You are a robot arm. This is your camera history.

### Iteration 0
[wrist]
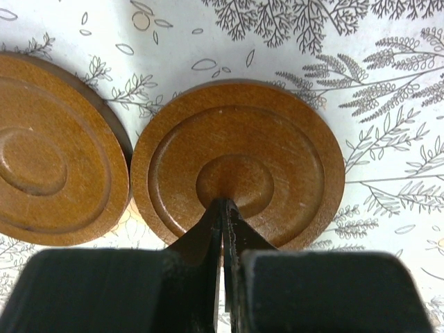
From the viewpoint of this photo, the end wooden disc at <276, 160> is 137 millimeters away.
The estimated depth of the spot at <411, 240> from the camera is 167 millimeters.
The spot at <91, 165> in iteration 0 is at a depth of 140 millimeters.
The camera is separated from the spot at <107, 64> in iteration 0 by 124 millimeters.

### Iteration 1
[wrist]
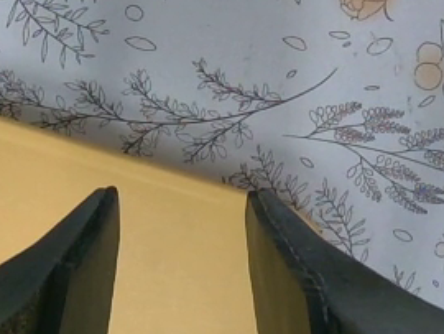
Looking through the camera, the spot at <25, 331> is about 71 millimeters away.
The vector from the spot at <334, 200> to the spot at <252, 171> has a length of 33 millimeters.
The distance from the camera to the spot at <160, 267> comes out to 249 millimeters.
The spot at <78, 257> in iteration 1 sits 101 millimeters from the camera.
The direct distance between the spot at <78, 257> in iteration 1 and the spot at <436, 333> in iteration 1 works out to 54 millimeters.
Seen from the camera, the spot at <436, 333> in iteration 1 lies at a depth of 71 millimeters.
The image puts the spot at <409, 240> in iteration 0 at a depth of 167 millimeters.
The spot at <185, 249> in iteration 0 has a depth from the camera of 78 millimeters.
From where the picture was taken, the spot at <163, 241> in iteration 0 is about 162 millimeters away.
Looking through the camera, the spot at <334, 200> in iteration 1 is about 248 millimeters away.
